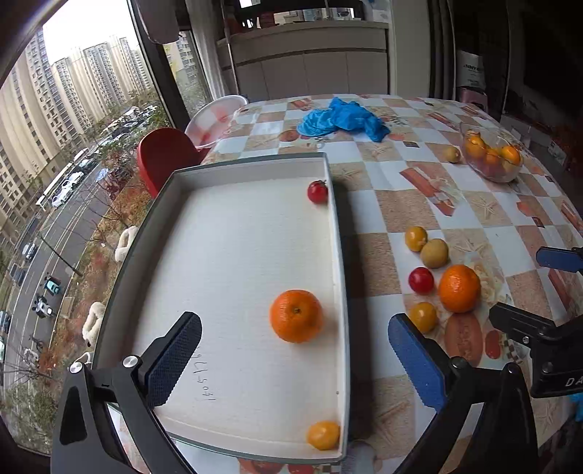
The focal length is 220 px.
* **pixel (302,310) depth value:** 0.14 metres
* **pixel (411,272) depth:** 0.16 metres
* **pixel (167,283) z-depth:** 0.20 metres
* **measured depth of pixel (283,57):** 1.07 metres
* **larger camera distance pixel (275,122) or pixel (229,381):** Pixel (275,122)
